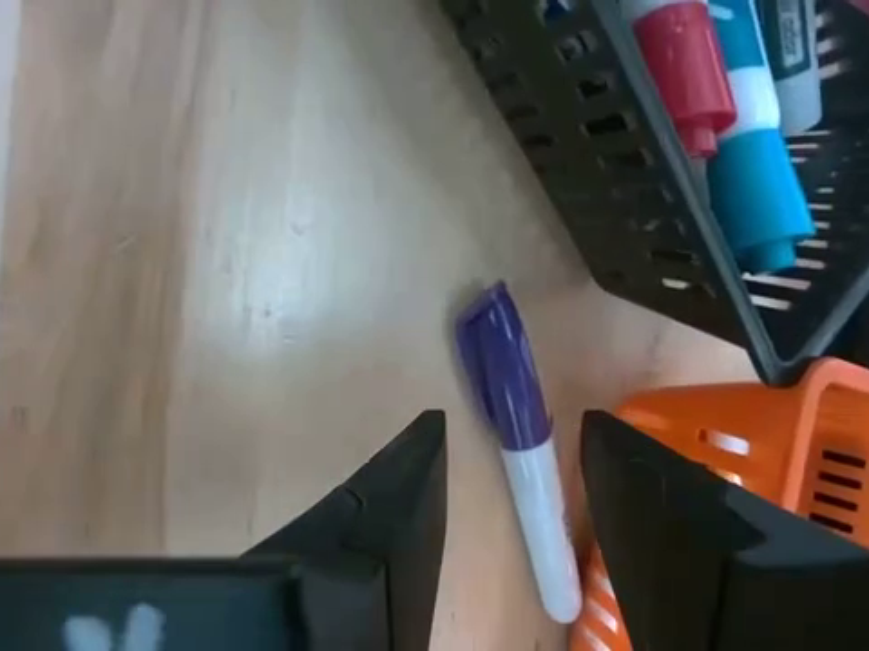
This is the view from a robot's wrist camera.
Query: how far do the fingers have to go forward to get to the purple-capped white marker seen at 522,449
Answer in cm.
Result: roughly 2.0 cm
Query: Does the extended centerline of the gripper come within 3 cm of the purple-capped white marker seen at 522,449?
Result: yes
